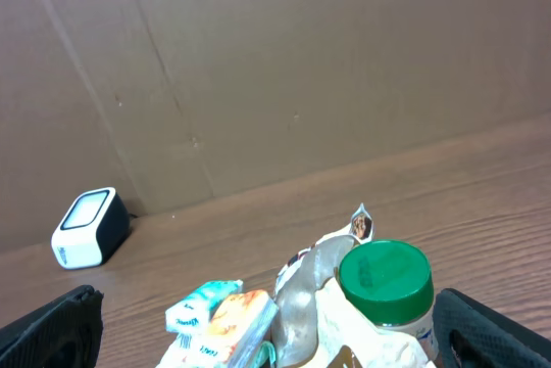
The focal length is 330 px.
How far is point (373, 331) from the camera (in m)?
0.207
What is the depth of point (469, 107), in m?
0.577
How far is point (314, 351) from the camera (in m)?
0.237
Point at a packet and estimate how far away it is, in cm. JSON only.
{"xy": [189, 313], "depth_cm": 31.0}
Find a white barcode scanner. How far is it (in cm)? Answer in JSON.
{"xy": [91, 233], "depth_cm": 51.8}
